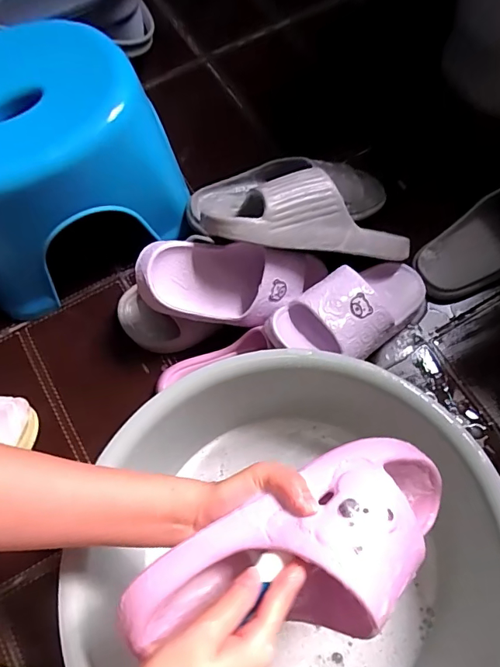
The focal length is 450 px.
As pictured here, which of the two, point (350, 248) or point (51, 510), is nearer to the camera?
point (51, 510)

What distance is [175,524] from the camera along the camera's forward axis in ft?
1.03

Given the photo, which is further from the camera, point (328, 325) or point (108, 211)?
point (108, 211)

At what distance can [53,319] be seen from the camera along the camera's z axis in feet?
2.10

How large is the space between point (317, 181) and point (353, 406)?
0.26 m

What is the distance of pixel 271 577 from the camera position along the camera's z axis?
0.28 meters

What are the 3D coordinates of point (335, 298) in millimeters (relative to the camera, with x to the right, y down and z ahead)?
(96, -36, 502)

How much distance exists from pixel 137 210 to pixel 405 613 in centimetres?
55.9

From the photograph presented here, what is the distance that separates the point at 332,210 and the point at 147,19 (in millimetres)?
524

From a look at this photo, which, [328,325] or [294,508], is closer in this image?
[294,508]

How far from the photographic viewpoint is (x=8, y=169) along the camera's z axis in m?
0.49

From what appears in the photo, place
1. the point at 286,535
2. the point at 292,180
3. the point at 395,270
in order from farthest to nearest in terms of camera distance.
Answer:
the point at 395,270 > the point at 292,180 > the point at 286,535

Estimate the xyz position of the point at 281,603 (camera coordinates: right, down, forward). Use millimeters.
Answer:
(20, 166, 259)

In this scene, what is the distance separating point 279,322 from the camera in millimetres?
516

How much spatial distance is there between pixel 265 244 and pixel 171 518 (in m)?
0.31

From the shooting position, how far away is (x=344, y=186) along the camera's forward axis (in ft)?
2.11

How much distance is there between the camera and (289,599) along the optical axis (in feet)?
0.86

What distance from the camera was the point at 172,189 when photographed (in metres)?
0.63

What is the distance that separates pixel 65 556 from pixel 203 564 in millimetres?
156

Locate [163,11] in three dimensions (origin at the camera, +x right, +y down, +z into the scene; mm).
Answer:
(-145, -540, 839)

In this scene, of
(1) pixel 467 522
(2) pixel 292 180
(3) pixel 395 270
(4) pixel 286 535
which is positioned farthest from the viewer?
(3) pixel 395 270

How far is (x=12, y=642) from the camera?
472mm

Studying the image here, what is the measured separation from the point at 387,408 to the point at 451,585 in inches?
7.68
